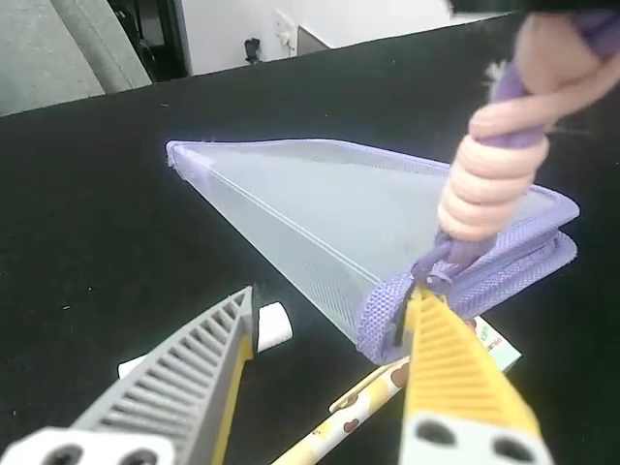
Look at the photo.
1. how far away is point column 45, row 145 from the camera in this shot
It's about 14.5 inches away.
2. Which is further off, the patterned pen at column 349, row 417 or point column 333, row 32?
The farther one is point column 333, row 32.
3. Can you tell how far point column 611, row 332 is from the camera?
Around 9.6 inches.
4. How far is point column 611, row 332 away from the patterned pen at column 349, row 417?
About 6.2 inches, straight-line.
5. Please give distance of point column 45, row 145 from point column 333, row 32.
It comes to 40.2 inches.
